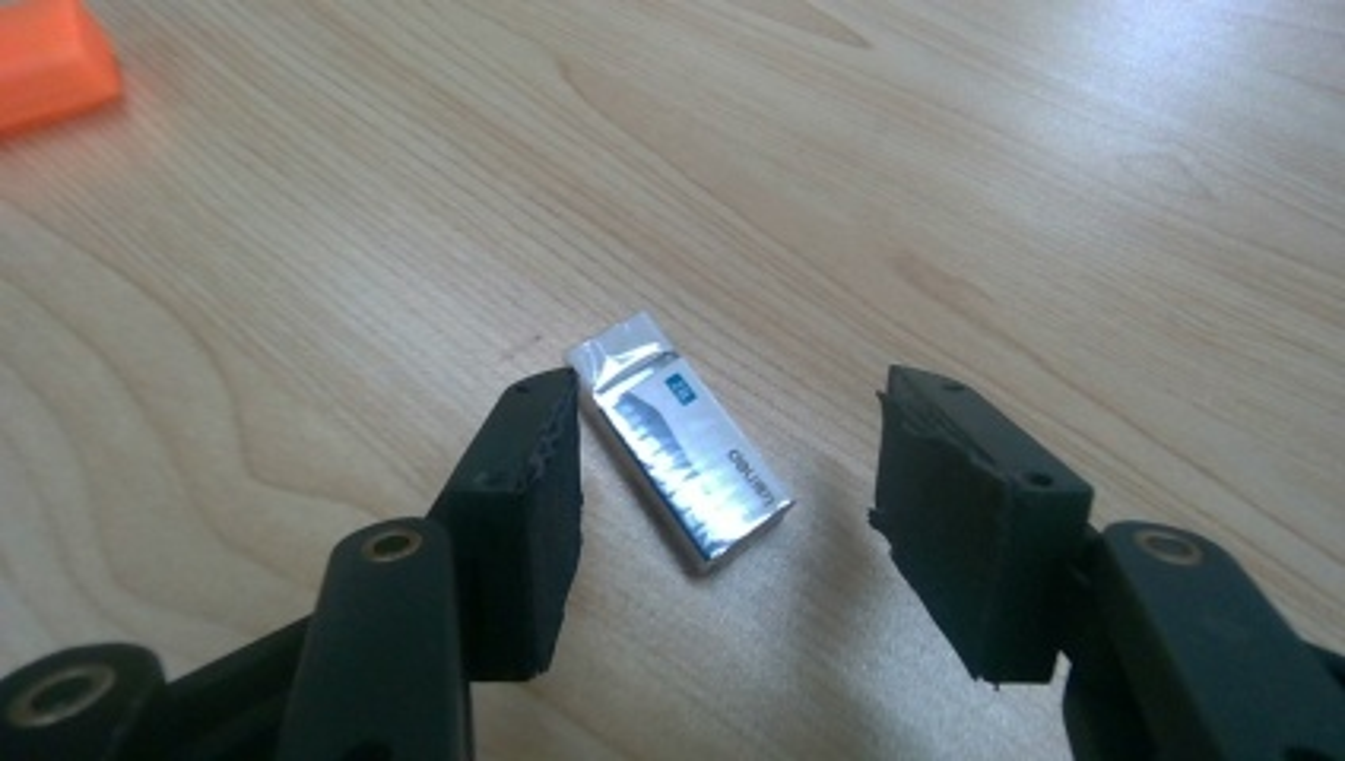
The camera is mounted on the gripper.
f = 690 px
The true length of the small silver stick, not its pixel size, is 1.7 in.
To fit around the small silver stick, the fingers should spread 0.7 in.
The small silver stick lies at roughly 4.4 in from the camera.
